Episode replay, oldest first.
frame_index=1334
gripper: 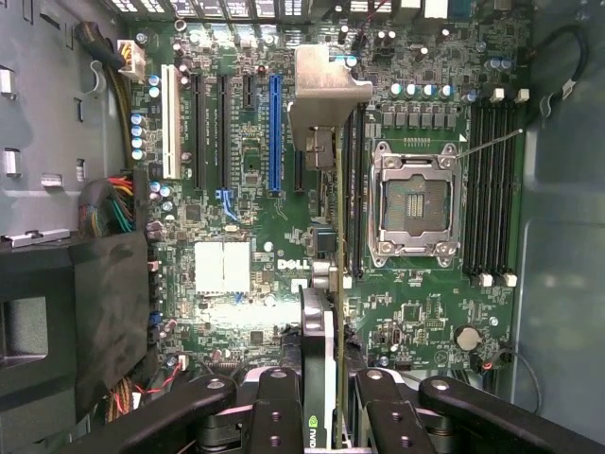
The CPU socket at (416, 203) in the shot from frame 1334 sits 31 centimetres from the camera.
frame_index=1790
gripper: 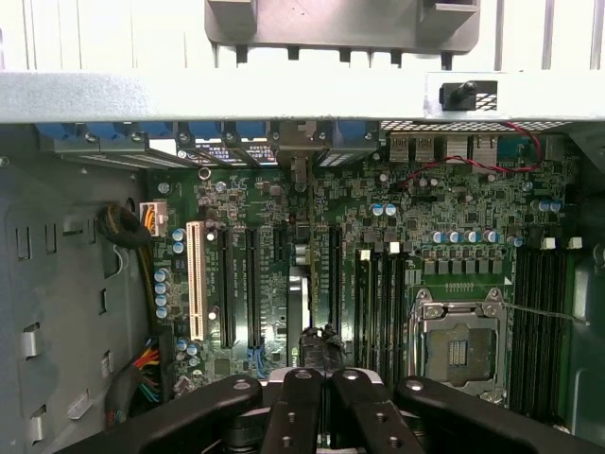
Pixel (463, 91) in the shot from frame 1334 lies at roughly 30 centimetres from the camera.
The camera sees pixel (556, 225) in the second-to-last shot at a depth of 27 centimetres.
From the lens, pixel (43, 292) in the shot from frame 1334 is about 18 centimetres away.
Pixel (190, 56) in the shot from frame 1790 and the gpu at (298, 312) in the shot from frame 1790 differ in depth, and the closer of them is the gpu at (298, 312) in the shot from frame 1790.
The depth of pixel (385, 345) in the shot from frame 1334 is 32 centimetres.
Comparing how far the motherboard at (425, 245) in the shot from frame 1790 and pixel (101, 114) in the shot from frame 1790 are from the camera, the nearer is pixel (101, 114) in the shot from frame 1790.
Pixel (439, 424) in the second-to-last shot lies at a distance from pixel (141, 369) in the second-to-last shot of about 26 centimetres.
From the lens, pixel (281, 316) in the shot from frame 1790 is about 28 centimetres away.
